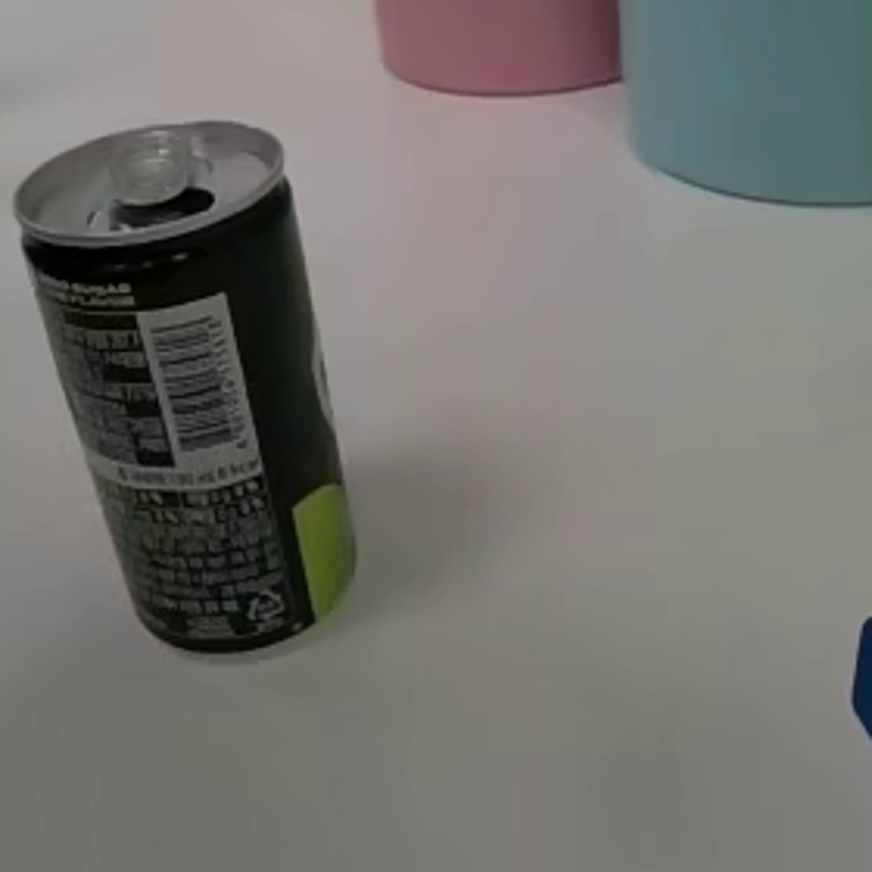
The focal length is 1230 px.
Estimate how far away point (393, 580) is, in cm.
27.9
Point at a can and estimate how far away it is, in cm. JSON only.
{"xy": [175, 306], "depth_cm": 21.8}
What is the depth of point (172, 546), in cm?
24.7
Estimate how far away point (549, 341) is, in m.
0.36
